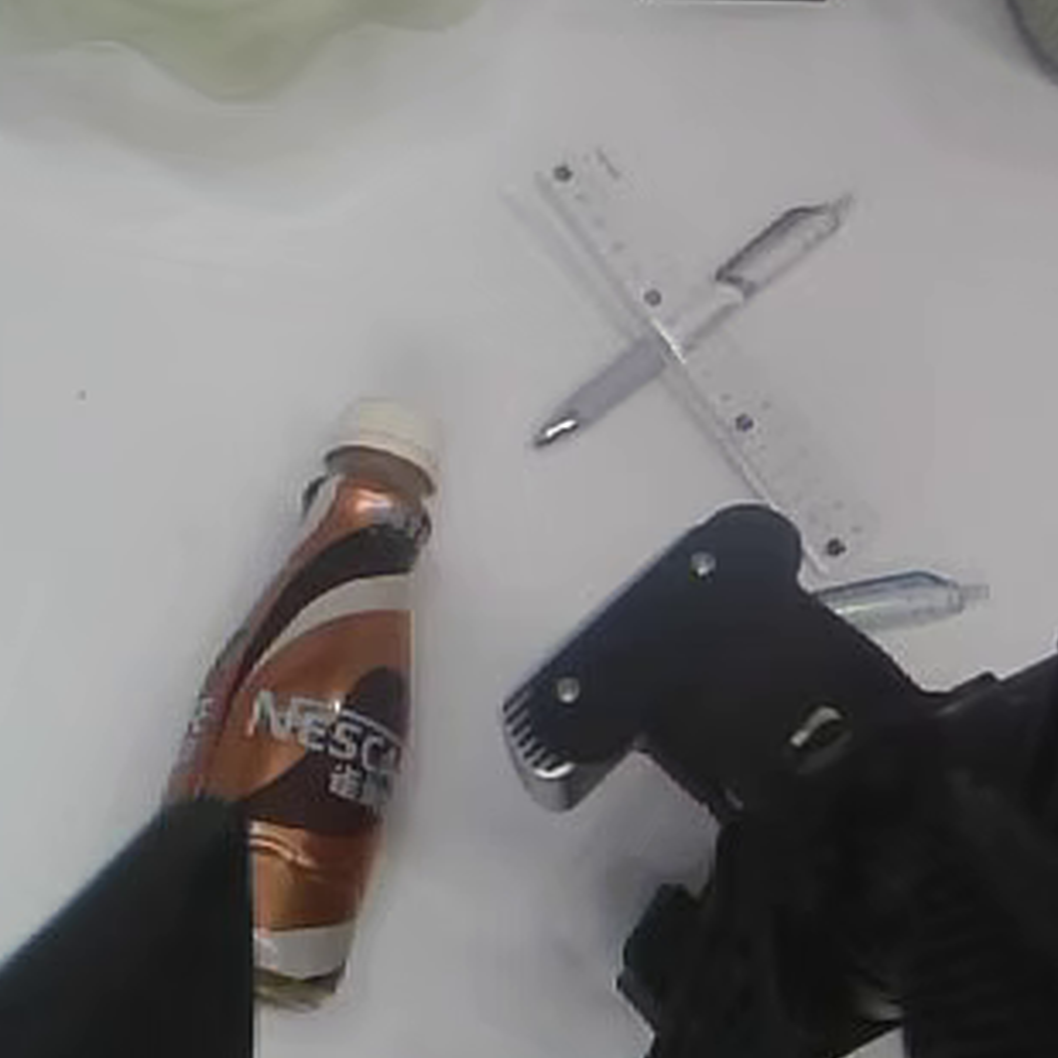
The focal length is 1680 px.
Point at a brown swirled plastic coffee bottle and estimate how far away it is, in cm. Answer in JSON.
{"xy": [296, 741], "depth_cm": 42.6}
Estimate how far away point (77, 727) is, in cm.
47.2
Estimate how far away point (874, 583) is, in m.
0.537
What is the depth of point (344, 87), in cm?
56.2
